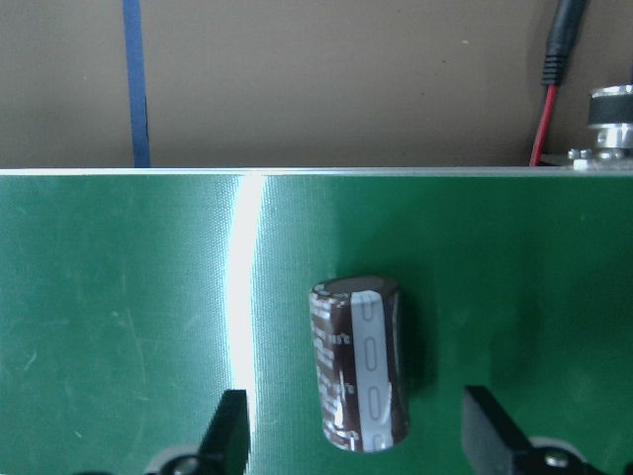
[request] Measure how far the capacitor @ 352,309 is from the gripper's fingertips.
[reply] 3.8cm
